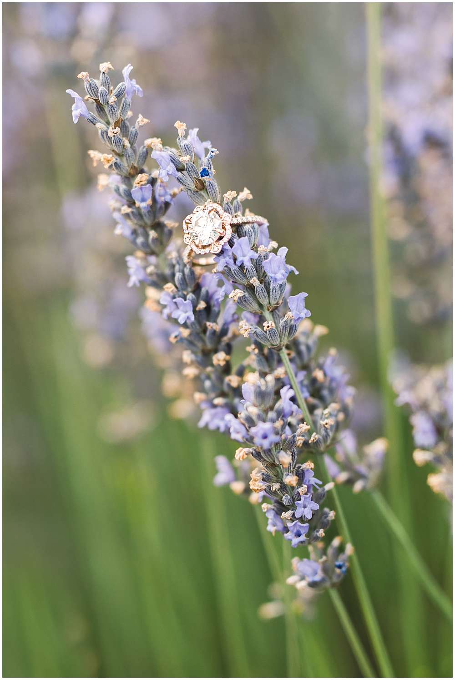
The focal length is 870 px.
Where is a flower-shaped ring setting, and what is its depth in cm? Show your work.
Pixel: (211, 229)
Opposite edges: (184, 242), (257, 215)
Apparent size = sqrt((257 - 184)**2 + (242 - 215)**2) = 78 px
Real size ~ 2.0 cm
Depth = focal length * real size / apparent size = 870 * 2.0 / 78 = 22.3 cm
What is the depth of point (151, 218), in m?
0.242
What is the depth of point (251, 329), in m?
0.228
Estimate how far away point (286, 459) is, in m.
0.225
